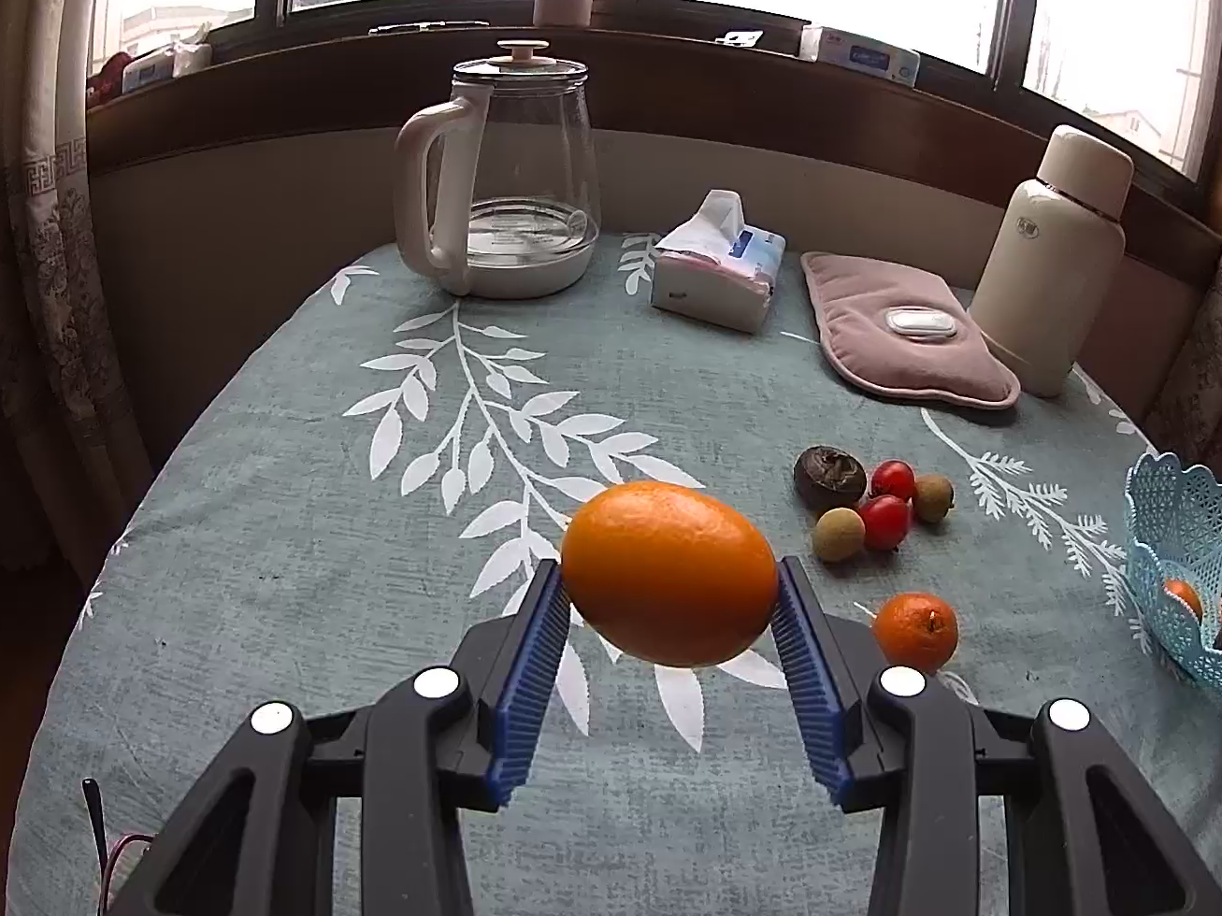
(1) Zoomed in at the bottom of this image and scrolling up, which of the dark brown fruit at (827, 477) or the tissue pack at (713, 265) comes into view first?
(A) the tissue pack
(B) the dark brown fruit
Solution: B
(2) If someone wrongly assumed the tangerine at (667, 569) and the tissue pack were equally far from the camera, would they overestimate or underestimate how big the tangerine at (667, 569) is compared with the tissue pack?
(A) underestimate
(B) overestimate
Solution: B
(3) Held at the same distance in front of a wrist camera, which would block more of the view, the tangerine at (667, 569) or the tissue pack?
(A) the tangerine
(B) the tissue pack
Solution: B
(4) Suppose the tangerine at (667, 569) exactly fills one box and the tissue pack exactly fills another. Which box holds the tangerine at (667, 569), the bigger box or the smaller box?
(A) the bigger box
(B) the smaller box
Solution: B
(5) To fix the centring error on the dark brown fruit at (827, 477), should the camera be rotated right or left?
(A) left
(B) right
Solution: B
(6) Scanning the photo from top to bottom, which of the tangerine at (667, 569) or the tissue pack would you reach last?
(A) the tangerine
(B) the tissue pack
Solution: A
